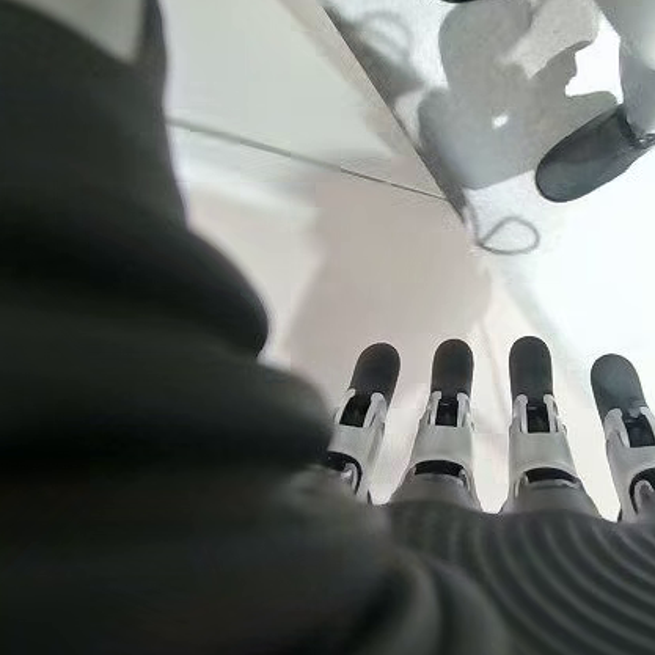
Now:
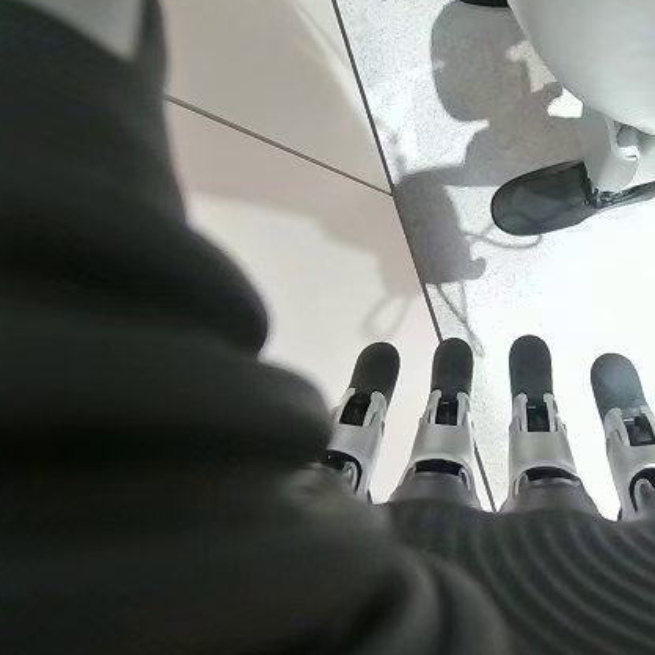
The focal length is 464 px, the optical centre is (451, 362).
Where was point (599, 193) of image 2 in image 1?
[643, 136]
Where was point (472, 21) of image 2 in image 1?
[477, 17]
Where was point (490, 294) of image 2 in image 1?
[555, 262]
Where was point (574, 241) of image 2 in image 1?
[620, 189]
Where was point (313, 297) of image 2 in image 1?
[434, 297]
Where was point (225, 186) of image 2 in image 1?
[355, 218]
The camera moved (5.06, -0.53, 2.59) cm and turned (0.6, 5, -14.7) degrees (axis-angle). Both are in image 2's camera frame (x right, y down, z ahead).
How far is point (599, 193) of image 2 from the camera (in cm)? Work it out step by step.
In image 1: (643, 136)
Lens distortion: small
Corrected for the turn = (643, 136) rotated by (-0.6, -5, 14.7) degrees = (644, 199)
Parallax in x = 644 - 599 = 45 px
Pixels from centre = 644 - 451 = 193 px
Depth = (focal length * move right - pixels from centre * move ahead) / parallax = (464 * 5.06 - 193 * 2.59) / 45 = (2347.84 - 499.87) / 45 = 1847.97 / 45 = 41.1 cm
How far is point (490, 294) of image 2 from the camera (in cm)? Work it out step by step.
In image 1: (555, 262)
Lens distortion: small
Corrected for the turn = (555, 262) rotated by (-0.6, -5, 14.7) degrees = (534, 293)
Parallax in x = 534 - 490 = 44 px
Pixels from centre = 534 - 451 = 83 px
Depth = (focal length * move right - pixels from centre * move ahead) / parallax = (464 * 5.06 - 83 * 2.59) / 44 = (2347.84 - 214.97) / 44 = 2132.87 / 44 = 48.5 cm
